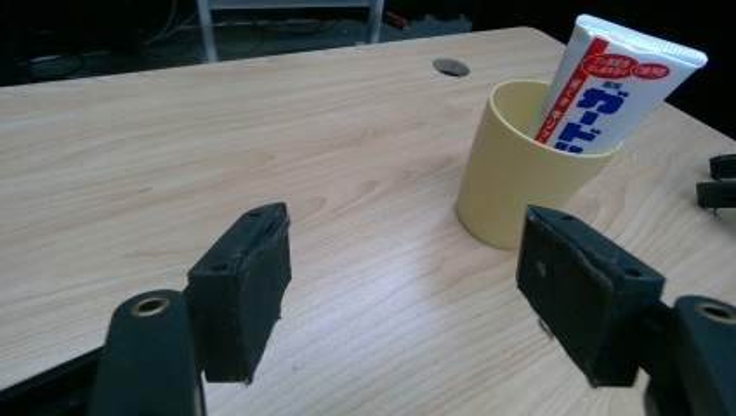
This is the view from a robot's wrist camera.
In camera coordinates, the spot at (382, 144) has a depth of 36.0 centimetres.
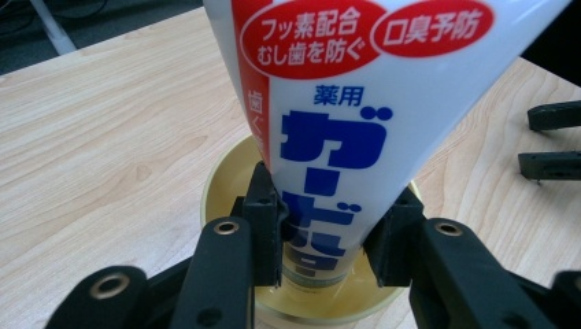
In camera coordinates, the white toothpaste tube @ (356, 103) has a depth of 5.1 centimetres.
